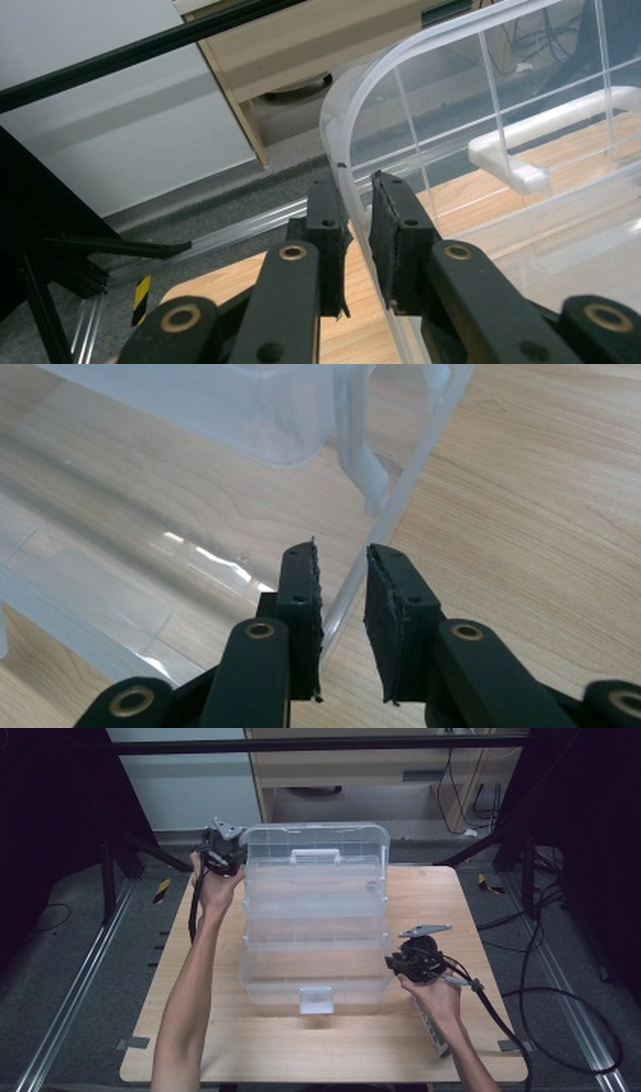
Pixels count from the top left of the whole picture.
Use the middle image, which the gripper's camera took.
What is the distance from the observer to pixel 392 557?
9.9 cm

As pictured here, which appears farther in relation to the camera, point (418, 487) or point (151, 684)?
point (418, 487)

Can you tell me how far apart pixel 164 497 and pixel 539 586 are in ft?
0.789

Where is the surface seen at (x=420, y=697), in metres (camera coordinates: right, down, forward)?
(0.023, 0.034, 0.081)

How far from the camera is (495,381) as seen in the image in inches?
10.83

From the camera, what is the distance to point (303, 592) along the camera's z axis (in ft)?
0.269

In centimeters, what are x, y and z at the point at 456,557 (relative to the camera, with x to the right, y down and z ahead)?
(8.1, 0.7, 21.5)

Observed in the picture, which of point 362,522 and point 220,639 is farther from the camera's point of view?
point 362,522

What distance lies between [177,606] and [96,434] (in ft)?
0.532

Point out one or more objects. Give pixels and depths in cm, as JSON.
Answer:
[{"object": "tray wall", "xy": [390, 510], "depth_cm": 22.9}]

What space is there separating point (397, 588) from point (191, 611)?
0.158m

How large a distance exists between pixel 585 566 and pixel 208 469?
244 millimetres

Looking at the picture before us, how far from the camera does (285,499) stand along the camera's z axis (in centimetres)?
23.7

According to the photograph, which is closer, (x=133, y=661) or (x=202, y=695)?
(x=202, y=695)

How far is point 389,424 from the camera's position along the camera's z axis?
261 mm

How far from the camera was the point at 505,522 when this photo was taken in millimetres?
224

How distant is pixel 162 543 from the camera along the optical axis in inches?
8.93

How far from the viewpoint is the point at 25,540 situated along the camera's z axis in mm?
233
